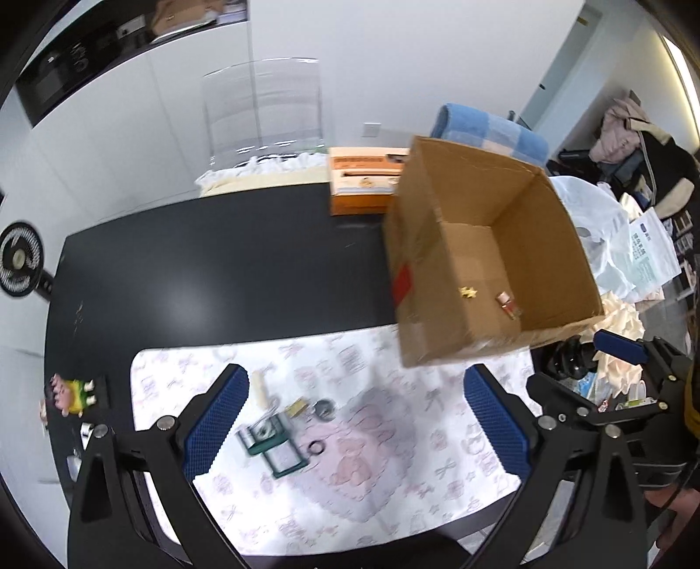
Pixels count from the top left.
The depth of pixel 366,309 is 45.9 centimetres.
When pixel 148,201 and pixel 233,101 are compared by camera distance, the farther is pixel 148,201.
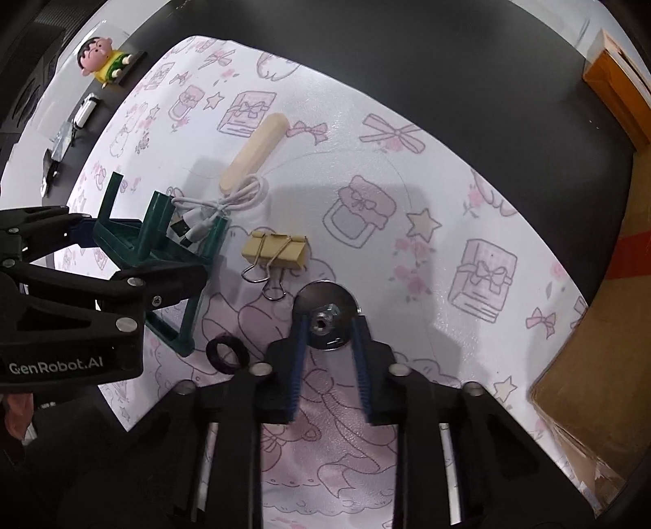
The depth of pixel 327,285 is 13.2 centimetres.
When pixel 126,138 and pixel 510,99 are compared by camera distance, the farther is pixel 126,138.
